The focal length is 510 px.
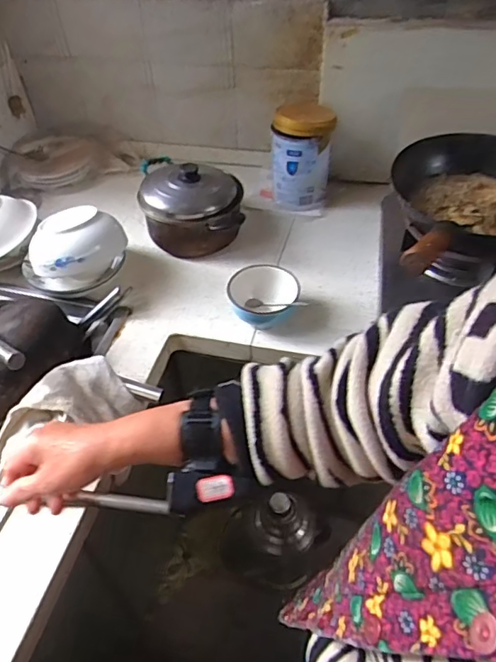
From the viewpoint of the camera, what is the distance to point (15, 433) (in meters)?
0.75

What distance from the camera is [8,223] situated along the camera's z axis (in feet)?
3.36

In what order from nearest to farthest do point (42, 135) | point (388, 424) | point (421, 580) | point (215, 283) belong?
point (421, 580) → point (388, 424) → point (215, 283) → point (42, 135)

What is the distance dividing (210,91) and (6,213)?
535mm

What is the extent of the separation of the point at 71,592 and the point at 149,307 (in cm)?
77.4

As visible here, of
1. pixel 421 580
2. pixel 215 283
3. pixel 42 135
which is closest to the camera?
pixel 421 580

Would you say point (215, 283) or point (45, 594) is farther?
point (215, 283)

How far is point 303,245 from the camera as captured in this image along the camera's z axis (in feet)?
3.59

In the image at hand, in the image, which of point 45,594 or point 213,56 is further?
point 213,56

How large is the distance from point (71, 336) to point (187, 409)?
54.1 cm

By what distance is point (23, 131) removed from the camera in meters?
1.29

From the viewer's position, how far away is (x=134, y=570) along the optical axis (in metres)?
1.33

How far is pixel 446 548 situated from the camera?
0.25m

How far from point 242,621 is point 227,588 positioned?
0.290 feet

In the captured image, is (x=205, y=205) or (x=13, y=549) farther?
(x=205, y=205)

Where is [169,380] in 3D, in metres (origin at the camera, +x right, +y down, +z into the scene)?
(-0.162, 0.102, 1.052)

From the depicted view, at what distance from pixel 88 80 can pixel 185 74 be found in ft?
0.80

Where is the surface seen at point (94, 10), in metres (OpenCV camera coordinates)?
(-0.333, -0.692, 1.102)

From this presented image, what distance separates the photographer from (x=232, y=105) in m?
1.19

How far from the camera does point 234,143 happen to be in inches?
49.13

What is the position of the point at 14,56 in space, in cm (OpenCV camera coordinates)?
(-55.2, -64.8, 119.5)

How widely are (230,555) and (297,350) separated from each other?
53.1 cm

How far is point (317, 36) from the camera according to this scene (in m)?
1.02
